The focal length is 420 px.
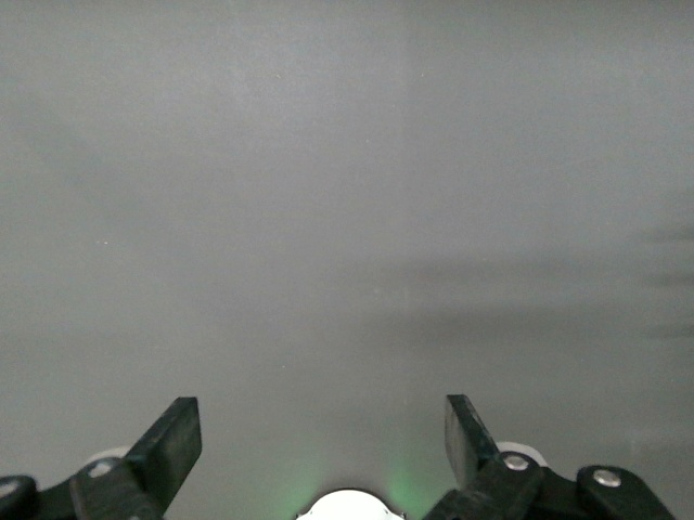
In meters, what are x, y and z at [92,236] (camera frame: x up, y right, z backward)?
(0.040, -0.364, -0.589)

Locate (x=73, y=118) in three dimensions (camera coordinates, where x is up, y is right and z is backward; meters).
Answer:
(0.193, -0.365, -0.548)

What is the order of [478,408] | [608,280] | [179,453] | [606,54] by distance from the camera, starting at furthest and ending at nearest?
[478,408] > [608,280] > [606,54] > [179,453]

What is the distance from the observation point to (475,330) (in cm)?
61.2

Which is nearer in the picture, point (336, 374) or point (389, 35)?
point (389, 35)

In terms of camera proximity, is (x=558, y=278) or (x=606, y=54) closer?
(x=606, y=54)

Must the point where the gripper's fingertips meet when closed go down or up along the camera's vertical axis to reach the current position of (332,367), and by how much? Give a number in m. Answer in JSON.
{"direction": "down", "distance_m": 0.093}

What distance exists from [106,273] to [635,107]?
75.0cm

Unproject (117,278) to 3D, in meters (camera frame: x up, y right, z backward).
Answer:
(-0.021, -0.337, -0.605)

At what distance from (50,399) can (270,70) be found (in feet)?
1.984

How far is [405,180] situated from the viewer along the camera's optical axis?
559 mm

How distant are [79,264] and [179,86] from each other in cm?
29.3

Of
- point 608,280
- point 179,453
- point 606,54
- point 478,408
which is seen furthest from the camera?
point 478,408

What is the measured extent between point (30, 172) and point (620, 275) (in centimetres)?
82.8

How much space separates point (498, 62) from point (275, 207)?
0.338 m

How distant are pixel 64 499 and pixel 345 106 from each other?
51.1cm

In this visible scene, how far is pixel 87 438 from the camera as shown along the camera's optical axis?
26.62 inches

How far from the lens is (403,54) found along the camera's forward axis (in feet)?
1.705

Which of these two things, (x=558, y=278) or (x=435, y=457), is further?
(x=435, y=457)

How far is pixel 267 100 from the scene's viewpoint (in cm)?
53.7

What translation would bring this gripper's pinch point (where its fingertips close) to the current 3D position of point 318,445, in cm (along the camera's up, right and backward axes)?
(-22.8, -4.1, -50.5)

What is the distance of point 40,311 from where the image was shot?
620 mm

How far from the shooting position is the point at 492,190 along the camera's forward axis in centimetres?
56.0

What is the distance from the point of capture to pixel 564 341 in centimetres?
61.4

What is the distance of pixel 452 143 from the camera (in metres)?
0.546

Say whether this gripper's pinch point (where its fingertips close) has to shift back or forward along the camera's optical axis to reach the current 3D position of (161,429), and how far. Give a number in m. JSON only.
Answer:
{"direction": "back", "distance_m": 0.039}

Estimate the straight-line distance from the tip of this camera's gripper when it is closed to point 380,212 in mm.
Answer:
431
